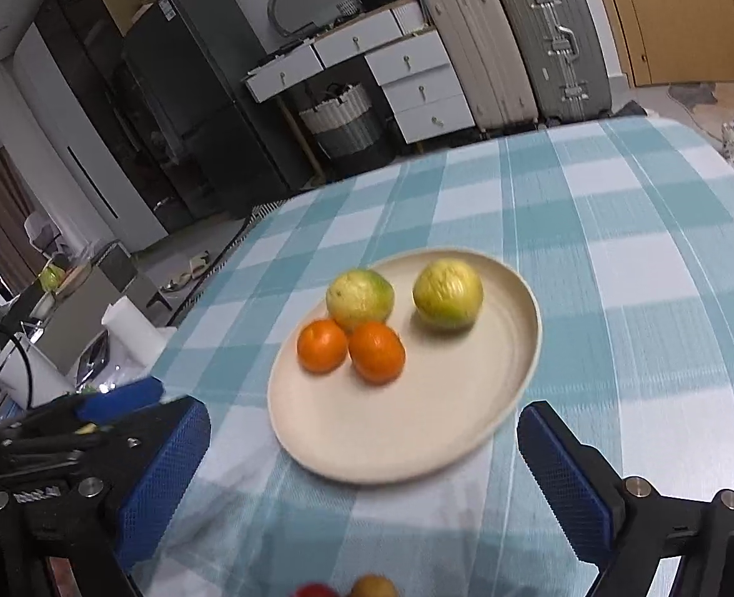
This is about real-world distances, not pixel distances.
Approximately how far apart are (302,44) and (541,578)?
79.91 inches

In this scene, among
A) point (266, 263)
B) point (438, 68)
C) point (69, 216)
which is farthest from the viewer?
point (69, 216)

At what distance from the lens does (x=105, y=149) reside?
242.2 centimetres

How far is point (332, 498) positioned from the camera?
22.4 centimetres

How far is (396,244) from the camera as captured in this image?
1.379 feet

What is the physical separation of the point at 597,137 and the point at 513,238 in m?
0.24

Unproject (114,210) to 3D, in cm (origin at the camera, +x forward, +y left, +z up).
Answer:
(289.8, 231.2, 81.2)

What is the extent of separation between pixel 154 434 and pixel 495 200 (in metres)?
0.40

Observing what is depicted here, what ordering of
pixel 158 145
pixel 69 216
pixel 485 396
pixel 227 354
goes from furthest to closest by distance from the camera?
1. pixel 69 216
2. pixel 158 145
3. pixel 227 354
4. pixel 485 396

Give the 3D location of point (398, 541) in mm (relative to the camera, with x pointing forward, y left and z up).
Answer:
(186, -18, -137)

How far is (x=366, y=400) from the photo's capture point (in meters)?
0.27

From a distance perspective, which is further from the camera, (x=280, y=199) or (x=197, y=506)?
(x=280, y=199)

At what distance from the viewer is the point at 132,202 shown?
2.76m

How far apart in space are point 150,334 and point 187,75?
1.73 metres

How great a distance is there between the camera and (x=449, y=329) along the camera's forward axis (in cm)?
28.7

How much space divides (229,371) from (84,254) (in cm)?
176.0

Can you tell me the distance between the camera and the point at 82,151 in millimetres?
2449

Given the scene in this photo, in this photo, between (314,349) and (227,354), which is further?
(227,354)

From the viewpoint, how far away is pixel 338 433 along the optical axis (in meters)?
0.26

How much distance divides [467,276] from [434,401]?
87mm

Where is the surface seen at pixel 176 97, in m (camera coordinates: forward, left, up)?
(1.815, 1.109, 1.174)

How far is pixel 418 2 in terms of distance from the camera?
136.6 centimetres

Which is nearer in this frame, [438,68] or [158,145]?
[438,68]
